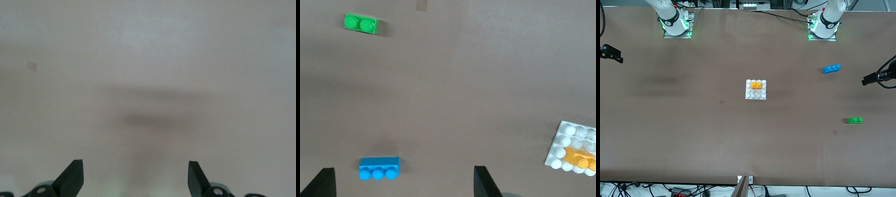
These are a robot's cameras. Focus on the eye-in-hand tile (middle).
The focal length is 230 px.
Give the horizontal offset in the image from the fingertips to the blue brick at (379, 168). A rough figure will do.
93 millimetres left
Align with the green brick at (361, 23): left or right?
left
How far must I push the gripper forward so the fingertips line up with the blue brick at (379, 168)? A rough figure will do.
about 396 millimetres
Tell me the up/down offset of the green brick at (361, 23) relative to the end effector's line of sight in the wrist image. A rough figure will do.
155 millimetres up
